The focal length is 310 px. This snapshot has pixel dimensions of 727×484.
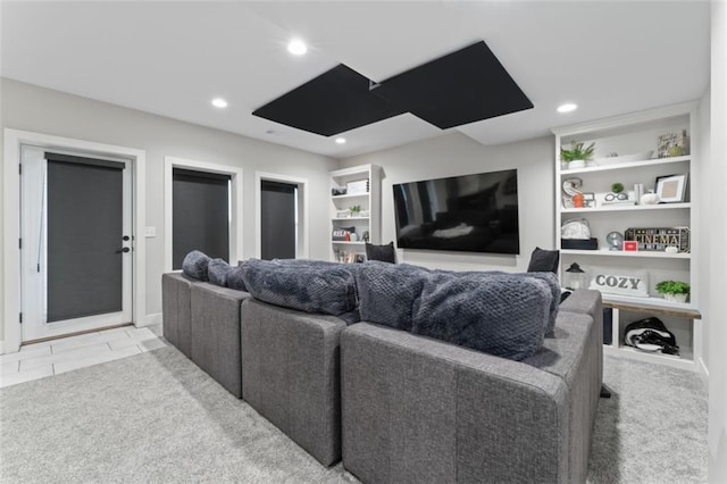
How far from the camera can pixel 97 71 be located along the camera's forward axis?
2.68m

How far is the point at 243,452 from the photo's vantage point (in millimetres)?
1486

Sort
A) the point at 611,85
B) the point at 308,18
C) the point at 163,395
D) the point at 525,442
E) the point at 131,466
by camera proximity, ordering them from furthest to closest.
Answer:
the point at 611,85, the point at 163,395, the point at 308,18, the point at 131,466, the point at 525,442

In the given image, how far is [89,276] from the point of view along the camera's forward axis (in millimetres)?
3375

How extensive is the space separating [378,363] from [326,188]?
4.72 m

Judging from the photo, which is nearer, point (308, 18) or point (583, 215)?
point (308, 18)

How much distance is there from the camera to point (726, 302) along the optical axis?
957 millimetres

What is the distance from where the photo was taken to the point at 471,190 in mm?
4152

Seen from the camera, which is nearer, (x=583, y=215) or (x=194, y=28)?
(x=194, y=28)

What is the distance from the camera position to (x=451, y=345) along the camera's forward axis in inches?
43.8

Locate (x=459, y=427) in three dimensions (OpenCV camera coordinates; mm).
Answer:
(297, 574, 960)

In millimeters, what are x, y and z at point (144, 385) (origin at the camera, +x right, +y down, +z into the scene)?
(-1516, 997, 2154)

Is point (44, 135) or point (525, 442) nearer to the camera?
point (525, 442)

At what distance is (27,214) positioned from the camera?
301cm

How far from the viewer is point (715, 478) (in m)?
1.02

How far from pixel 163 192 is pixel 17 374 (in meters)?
2.11

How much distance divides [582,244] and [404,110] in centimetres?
237

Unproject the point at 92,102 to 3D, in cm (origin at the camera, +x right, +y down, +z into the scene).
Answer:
(-282, -145, 323)

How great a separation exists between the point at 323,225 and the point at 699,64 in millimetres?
4681

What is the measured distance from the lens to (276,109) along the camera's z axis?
3.37m

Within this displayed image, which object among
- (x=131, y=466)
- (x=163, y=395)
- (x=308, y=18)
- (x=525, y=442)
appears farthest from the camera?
(x=163, y=395)

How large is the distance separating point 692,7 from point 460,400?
239cm

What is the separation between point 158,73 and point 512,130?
359 centimetres
